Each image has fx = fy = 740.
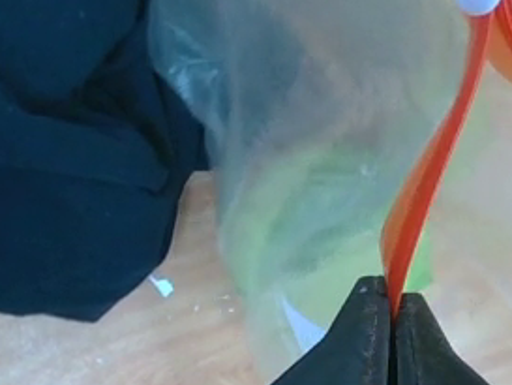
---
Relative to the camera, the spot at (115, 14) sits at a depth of thirty-two centimetres.
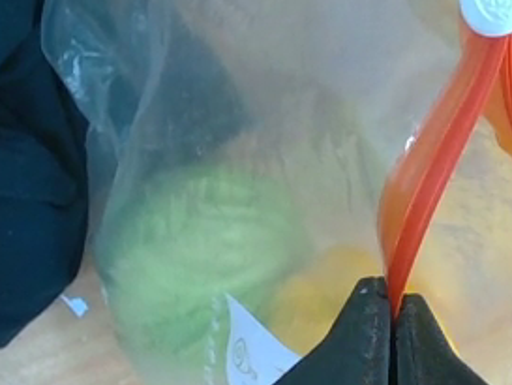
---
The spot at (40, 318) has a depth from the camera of thirty-eight centimetres.
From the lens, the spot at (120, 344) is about thirty-seven centimetres away.
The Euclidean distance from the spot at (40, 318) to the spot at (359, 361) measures thirty-one centimetres.
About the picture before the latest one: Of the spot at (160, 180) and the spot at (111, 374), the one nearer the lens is the spot at (160, 180).
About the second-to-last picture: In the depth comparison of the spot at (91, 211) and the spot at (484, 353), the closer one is the spot at (91, 211).
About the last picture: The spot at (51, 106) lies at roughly thirty-four centimetres from the camera.
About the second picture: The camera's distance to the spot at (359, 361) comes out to ten centimetres.
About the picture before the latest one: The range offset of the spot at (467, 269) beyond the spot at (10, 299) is eight centimetres.
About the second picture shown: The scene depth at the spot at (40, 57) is thirty-three centimetres.
